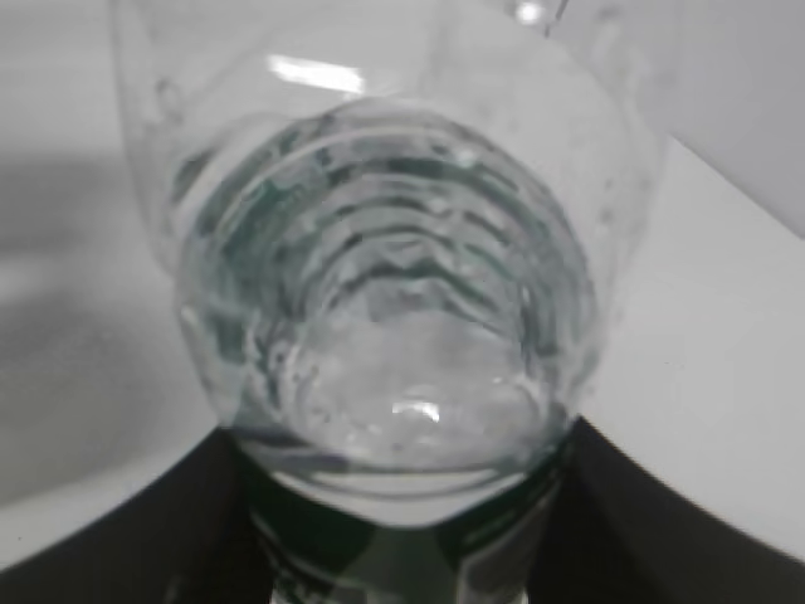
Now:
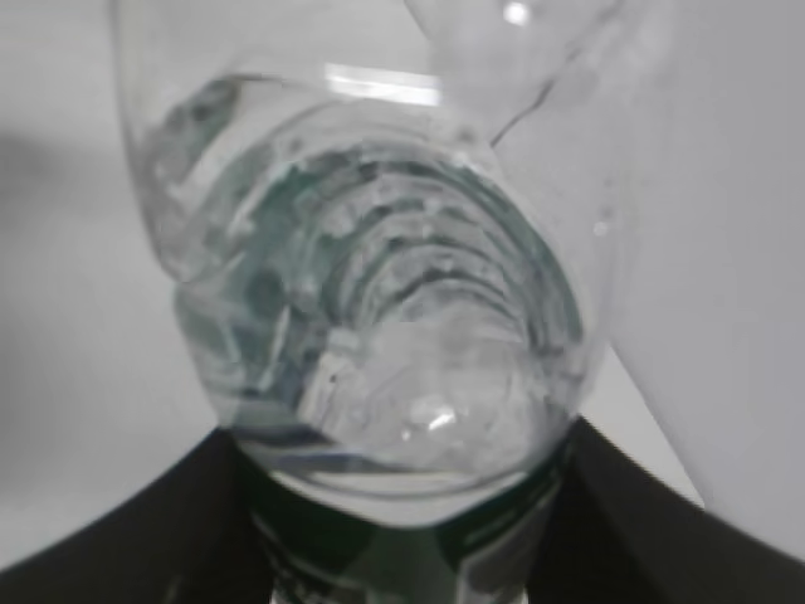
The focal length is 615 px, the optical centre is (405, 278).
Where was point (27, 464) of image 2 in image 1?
hidden
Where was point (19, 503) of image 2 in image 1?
hidden
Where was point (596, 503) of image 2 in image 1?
on the gripper
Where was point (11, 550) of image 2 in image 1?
hidden
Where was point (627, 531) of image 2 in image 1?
on the gripper
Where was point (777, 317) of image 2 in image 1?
out of view
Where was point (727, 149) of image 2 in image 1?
out of view
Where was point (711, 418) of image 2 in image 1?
out of view
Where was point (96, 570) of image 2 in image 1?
on the gripper
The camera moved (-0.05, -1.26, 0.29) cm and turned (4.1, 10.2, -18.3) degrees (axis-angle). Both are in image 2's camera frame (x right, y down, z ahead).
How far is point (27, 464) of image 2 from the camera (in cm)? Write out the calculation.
Match in image 1: hidden, so can't triangulate
Estimated depth ≈ 17.4 cm
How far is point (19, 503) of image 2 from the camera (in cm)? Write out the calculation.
Match in image 1: hidden, so can't triangulate
Estimated depth ≈ 16.7 cm
